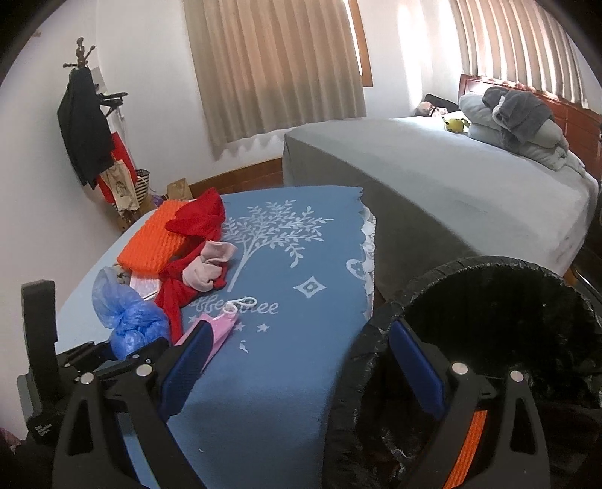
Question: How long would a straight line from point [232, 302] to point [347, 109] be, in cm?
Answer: 233.5 centimeters

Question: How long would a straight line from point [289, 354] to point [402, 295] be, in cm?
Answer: 11.3 centimeters

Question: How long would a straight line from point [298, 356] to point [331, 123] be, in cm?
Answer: 170.8 centimeters

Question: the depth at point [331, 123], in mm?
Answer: 1499 millimeters

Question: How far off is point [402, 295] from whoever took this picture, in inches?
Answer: 7.6 inches

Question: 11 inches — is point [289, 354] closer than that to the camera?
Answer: Yes

